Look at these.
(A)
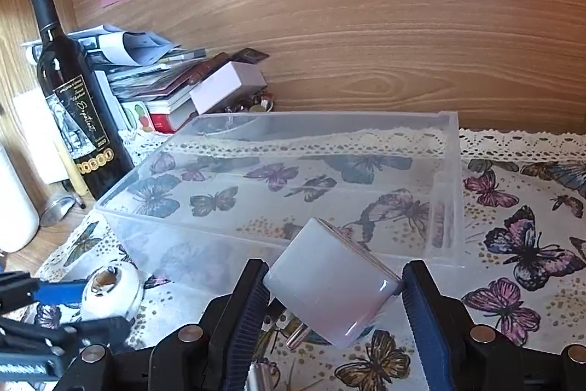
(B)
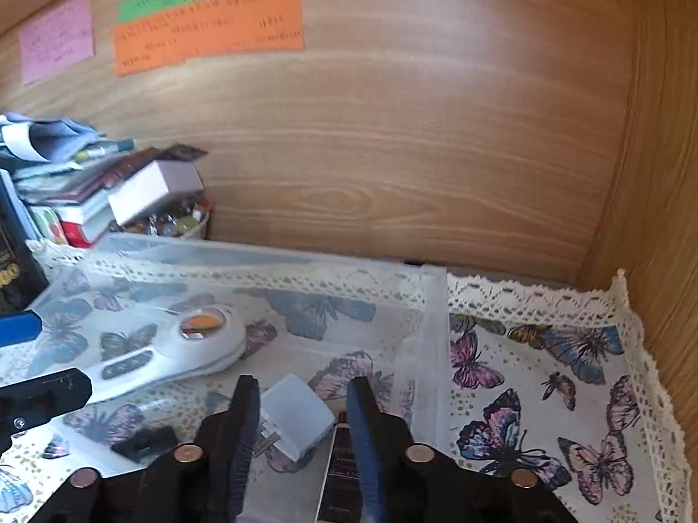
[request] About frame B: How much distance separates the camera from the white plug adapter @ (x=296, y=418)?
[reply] 17.4 cm.
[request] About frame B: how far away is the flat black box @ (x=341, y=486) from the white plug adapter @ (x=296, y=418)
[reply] 4.4 cm.
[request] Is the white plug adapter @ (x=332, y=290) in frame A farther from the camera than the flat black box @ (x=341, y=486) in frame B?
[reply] No.
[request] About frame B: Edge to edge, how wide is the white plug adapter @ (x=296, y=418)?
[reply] 3.9 cm.
